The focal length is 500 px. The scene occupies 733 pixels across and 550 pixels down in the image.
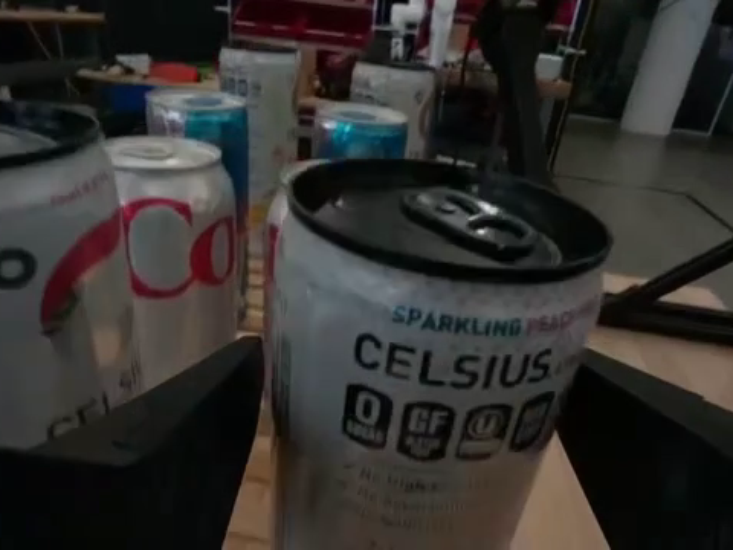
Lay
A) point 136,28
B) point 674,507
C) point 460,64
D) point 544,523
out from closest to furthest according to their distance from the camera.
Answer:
1. point 674,507
2. point 544,523
3. point 460,64
4. point 136,28

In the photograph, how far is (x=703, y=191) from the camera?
4.68 metres

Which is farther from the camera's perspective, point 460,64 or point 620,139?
point 620,139

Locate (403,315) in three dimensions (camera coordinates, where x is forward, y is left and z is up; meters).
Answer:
(0.063, -0.005, -0.005)

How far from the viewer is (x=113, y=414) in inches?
2.68

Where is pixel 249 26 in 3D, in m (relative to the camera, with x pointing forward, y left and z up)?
(3.971, 0.936, 1.988)

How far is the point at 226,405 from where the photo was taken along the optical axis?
0.267ft

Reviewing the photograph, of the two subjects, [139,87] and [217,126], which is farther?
[139,87]

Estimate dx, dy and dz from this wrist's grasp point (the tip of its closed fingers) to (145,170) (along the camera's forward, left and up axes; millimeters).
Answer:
(72, 92, 58)

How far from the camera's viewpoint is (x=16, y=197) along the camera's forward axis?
3.22 inches

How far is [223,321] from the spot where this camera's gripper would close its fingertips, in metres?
0.14

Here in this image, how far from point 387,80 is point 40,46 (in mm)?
4000

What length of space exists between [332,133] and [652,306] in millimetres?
649

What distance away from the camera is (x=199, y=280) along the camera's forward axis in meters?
0.21

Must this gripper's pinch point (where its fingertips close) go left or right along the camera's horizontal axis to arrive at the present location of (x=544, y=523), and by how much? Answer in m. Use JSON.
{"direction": "right", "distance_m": 0.135}

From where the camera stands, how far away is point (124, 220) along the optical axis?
0.18 metres

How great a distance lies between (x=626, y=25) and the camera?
5777 mm

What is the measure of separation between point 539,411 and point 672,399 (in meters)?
0.02

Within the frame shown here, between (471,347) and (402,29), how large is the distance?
2.81 meters

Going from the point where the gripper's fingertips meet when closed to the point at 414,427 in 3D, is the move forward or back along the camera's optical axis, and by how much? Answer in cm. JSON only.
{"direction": "back", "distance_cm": 3.9}

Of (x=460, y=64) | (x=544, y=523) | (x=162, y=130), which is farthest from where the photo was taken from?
(x=460, y=64)

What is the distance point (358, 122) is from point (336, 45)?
4.14 meters

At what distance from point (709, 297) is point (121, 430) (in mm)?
954

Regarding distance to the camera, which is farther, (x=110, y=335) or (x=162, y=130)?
(x=162, y=130)

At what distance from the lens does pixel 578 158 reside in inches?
205.95

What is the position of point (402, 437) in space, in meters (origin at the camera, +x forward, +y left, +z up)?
(0.071, -0.005, -0.024)

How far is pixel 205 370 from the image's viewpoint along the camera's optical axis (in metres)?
0.09
